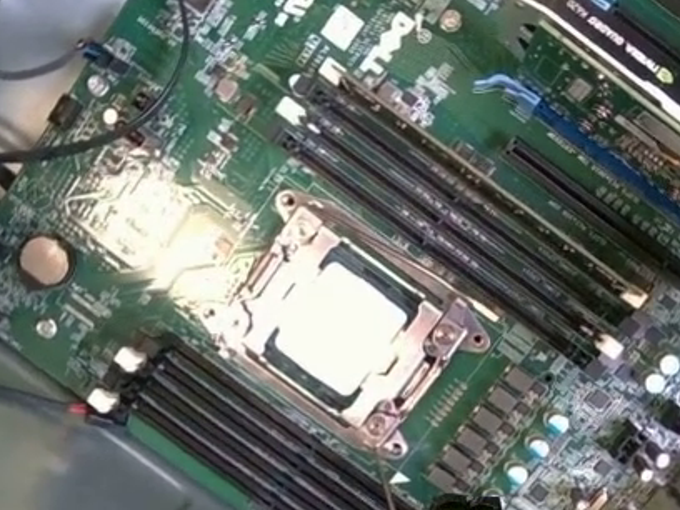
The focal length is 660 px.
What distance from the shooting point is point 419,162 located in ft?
0.86

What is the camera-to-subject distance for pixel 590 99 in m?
0.21

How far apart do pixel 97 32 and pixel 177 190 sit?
0.08 metres

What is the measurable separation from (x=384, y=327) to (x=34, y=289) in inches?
5.77

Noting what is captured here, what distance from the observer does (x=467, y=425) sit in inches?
10.25

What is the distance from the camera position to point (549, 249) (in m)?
0.26

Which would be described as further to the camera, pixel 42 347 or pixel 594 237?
pixel 42 347

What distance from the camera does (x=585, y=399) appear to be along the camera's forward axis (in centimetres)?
25.5

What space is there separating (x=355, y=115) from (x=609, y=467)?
176mm

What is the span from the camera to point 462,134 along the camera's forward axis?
260mm

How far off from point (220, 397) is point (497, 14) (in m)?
0.19

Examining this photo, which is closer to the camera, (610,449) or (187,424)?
(610,449)

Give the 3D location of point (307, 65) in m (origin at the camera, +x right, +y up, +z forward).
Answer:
(-0.012, 0.074, 0.269)

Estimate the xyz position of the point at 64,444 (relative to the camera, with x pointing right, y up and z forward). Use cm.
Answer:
(-10.5, -7.3, 25.6)

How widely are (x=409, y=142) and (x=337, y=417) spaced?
0.11 m

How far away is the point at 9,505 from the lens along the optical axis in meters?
0.21

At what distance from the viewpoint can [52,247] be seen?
0.924ft

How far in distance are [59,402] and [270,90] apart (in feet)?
0.49

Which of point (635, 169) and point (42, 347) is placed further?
point (42, 347)

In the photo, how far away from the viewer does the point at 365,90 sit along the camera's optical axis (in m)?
0.23

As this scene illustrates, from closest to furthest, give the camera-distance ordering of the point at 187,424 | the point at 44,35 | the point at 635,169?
the point at 635,169, the point at 187,424, the point at 44,35

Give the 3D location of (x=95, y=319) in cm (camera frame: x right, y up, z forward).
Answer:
(-10.2, -2.8, 28.6)

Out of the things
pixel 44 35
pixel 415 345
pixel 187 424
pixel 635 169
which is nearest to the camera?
pixel 635 169
